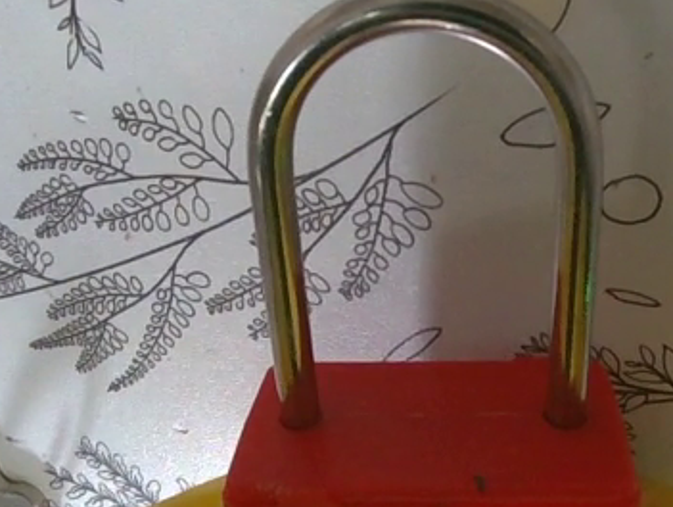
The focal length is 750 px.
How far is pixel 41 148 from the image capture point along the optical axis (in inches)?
4.04

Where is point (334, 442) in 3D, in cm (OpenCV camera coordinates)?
(0.0, 1.9, 7.7)

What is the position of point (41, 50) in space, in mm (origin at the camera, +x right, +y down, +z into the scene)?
(-36, -25, 96)

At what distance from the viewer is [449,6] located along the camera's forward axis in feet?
0.189

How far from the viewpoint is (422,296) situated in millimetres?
90

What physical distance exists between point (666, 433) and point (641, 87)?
0.135ft

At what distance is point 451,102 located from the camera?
0.257 feet

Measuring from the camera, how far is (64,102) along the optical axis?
0.321 feet

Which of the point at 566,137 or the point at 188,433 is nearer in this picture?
the point at 566,137

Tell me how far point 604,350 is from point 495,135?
0.028 m

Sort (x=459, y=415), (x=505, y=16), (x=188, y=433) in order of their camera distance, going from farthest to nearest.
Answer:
1. (x=188, y=433)
2. (x=459, y=415)
3. (x=505, y=16)

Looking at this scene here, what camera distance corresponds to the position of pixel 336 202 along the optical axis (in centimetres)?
8.9

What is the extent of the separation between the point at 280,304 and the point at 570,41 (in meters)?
0.038

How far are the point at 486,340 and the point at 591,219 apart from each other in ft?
0.096

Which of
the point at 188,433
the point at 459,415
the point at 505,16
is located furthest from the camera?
the point at 188,433

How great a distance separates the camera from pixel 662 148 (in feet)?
0.235

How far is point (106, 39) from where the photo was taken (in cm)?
9.2

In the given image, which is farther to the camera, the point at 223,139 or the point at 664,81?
the point at 223,139

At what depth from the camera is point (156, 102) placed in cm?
9.3

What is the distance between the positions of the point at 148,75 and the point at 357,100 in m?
0.027

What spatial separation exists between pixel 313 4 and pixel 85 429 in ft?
0.256

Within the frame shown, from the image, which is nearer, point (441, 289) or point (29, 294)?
point (441, 289)

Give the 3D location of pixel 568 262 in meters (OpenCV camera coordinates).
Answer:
(0.021, 0.001, 0.065)
